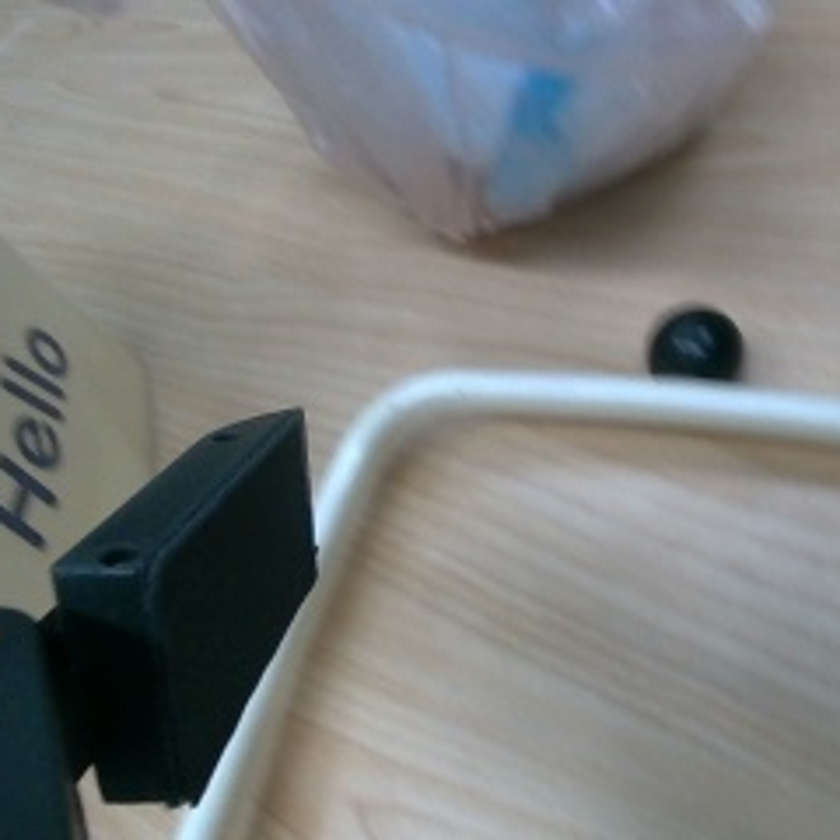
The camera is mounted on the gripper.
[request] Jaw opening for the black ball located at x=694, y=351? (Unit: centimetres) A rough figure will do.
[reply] 2 centimetres or so.
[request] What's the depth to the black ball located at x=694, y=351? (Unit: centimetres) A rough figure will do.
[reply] I'd estimate 19 centimetres.
